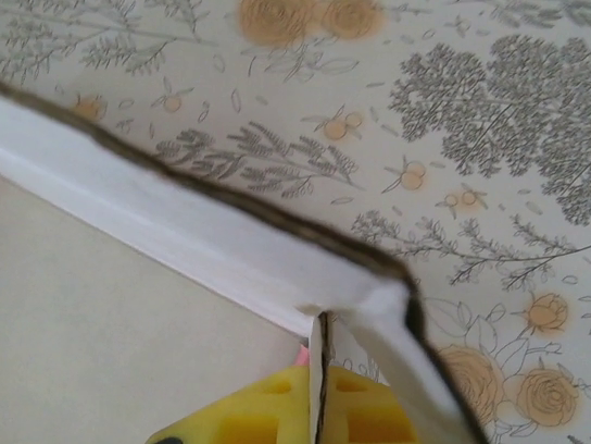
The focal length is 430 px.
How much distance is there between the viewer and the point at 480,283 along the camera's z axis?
207 mm

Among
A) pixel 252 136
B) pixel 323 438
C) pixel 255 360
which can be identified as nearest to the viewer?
pixel 323 438

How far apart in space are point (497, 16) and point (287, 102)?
126 mm

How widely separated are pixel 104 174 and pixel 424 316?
176mm

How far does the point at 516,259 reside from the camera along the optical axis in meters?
0.208

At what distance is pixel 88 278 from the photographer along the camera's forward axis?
217 millimetres

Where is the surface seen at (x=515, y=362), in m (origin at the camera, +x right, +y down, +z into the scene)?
(0.106, 0.068, 0.199)

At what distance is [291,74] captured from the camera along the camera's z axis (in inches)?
9.13

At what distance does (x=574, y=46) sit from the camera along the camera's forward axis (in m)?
0.225

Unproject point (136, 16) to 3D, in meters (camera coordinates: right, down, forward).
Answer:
(-0.091, -0.117, 0.244)

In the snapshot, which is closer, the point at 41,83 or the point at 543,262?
the point at 543,262

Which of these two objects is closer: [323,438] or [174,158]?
[323,438]

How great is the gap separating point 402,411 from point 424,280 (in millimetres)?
147

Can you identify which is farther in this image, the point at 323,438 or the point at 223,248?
the point at 223,248

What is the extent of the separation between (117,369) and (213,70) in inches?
6.40

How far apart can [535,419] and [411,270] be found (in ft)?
0.295

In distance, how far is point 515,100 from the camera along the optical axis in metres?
0.222

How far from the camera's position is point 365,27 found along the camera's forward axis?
23.4 centimetres

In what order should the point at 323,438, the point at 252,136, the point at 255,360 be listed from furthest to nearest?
the point at 252,136 > the point at 255,360 > the point at 323,438

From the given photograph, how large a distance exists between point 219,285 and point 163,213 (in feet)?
0.147

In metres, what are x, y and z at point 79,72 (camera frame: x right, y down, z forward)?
(-0.121, -0.084, 0.240)

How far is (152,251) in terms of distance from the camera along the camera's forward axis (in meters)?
0.216

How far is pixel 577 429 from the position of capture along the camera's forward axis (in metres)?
0.192
